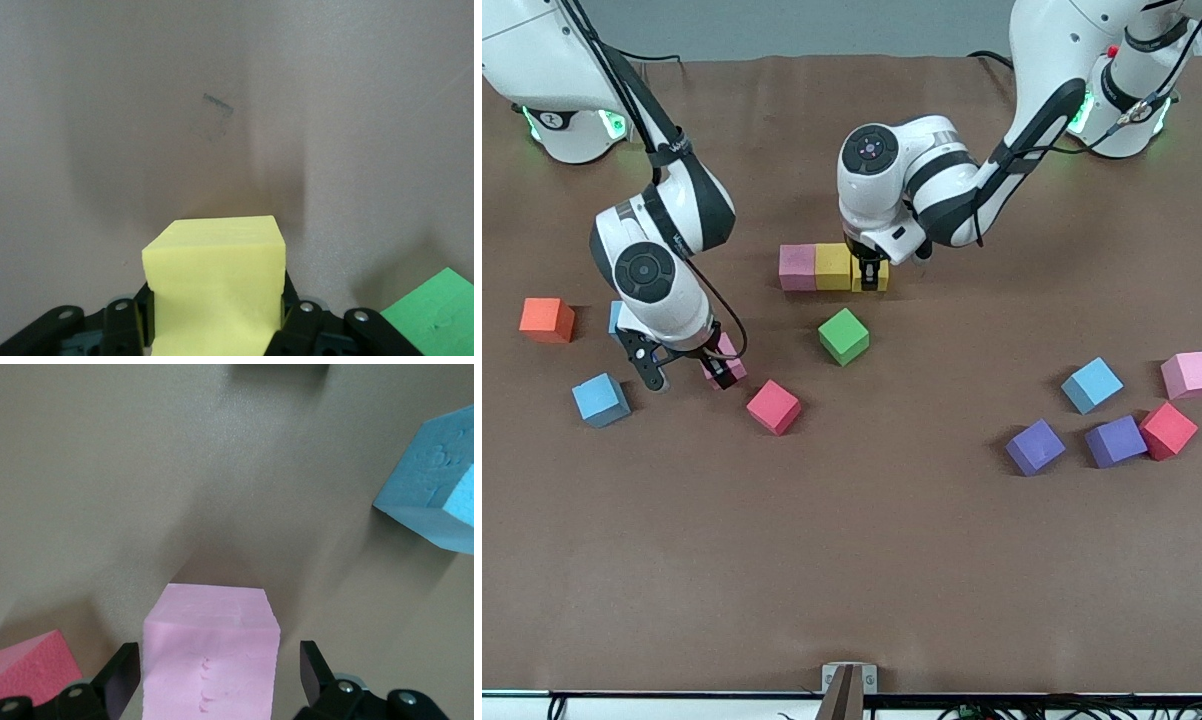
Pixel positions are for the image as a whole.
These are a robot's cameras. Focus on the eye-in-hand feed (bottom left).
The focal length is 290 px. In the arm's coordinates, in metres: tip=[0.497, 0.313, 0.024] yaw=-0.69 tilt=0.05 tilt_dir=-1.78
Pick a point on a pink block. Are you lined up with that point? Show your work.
Pink block: at (210, 657)
Going straight down, the gripper lands at: (220, 647)
Gap right in the picture ≈ -0.003 m
Gap up in the picture ≈ 0.013 m, ignoring height (the point only appears below the landing spot because of the viewpoint)
Picture right, in the arm's axes = (cos(yaw), sin(yaw)) = (cos(-0.69), sin(-0.69)) = (0.771, -0.637)
Picture up, in the arm's axes = (-sin(yaw), cos(yaw)) = (0.637, 0.771)
Move = gap right · picture right + gap up · picture up = -0.003 · (0.771, -0.637) + 0.013 · (0.637, 0.771) = (0.006, 0.012) m
Goal = tip + move = (0.497, 0.313) + (0.006, 0.012) = (0.503, 0.325) m
Length of the move = √(0.006² + 0.012²) = 0.013 m
Lined up (within 0.02 m)? 0.013 < 0.02, so yes
